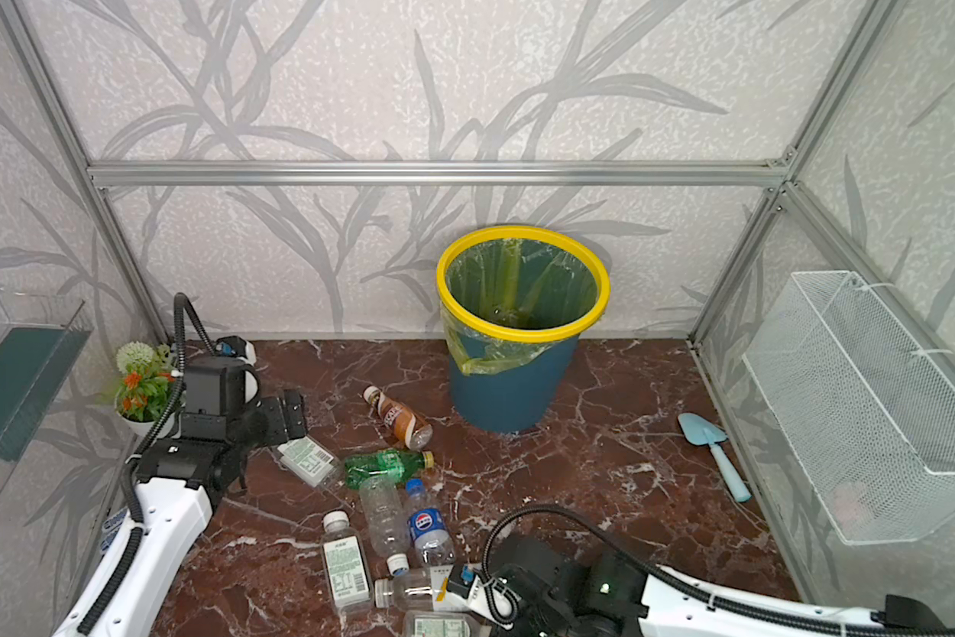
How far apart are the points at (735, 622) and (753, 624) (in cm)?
1.4
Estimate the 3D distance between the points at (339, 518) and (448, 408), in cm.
32.5
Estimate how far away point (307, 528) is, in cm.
95.5
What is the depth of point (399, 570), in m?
0.87
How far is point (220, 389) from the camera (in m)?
0.59
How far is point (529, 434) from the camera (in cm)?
108.4
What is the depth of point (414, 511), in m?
0.92
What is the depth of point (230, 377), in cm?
61.2
